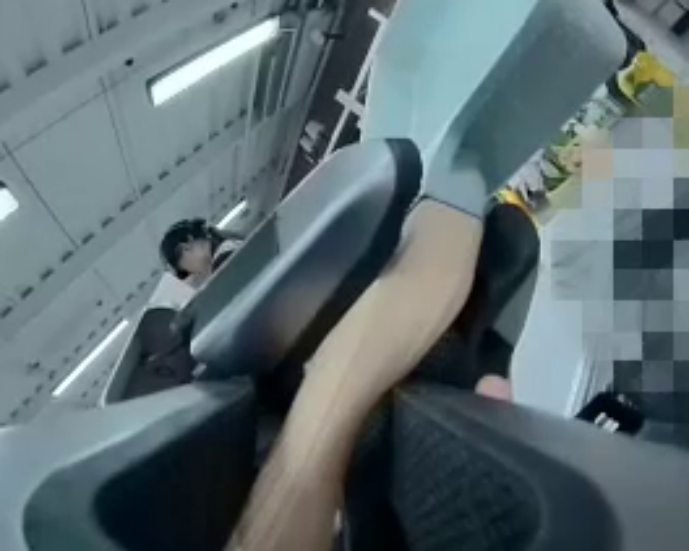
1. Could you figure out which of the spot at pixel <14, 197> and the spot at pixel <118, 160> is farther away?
the spot at pixel <118, 160>
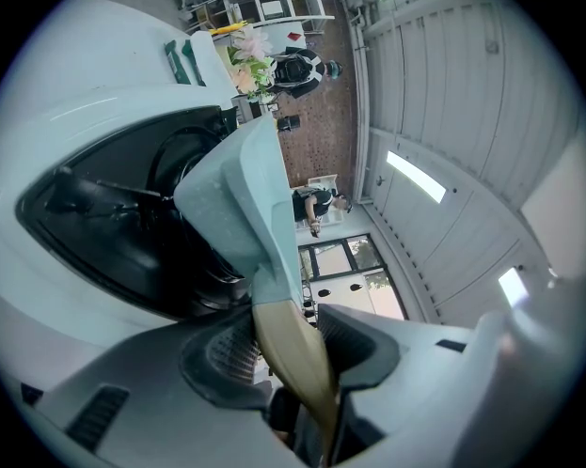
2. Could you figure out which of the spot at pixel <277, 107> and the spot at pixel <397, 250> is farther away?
the spot at pixel <397, 250>
